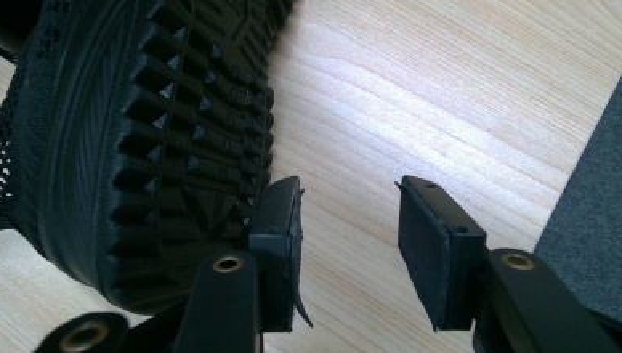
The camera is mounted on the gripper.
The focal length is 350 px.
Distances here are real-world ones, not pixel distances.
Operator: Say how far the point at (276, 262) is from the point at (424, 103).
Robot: Approx. 14 centimeters.
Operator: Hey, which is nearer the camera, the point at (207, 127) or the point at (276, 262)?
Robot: The point at (276, 262).
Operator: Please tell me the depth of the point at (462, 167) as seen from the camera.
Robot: Approx. 17 centimeters.
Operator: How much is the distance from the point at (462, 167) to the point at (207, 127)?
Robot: Approx. 12 centimeters.
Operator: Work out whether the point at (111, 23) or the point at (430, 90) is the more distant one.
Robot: The point at (430, 90).
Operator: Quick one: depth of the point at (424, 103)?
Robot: Approx. 18 centimeters.
